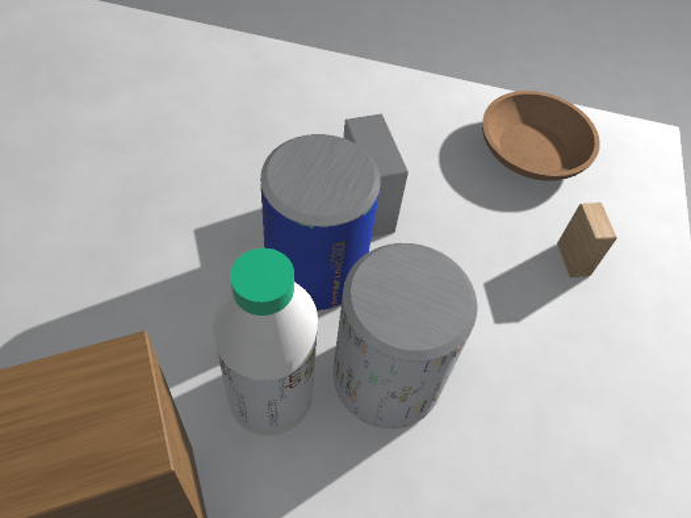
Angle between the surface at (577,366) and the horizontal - 0 deg
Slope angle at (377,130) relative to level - 0 deg
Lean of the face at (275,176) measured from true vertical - 89 deg
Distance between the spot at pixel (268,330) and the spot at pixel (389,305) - 6.8 cm
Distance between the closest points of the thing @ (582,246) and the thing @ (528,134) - 4.8 cm
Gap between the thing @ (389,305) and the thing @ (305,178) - 2.4 cm
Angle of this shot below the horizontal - 56 deg
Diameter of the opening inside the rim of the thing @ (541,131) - 9.2 cm
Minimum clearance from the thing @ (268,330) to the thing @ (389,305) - 1.4 cm
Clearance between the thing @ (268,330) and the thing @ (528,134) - 23.6 cm
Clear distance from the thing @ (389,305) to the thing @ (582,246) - 13.0 cm
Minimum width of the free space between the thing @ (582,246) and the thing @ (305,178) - 15.7 cm
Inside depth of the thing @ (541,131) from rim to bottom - 2.1 cm
